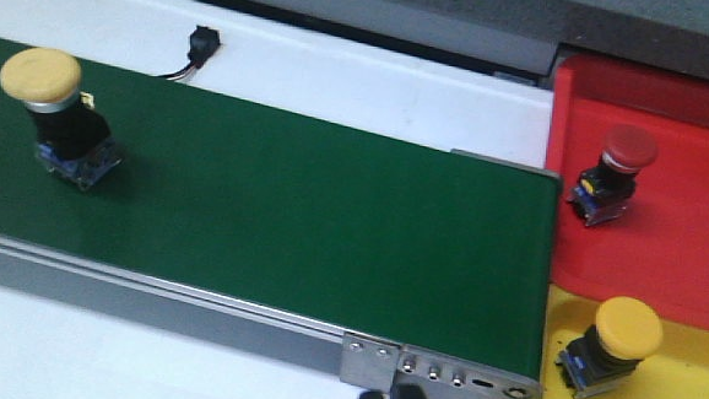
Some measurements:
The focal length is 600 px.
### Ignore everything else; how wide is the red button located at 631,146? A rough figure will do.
4 cm

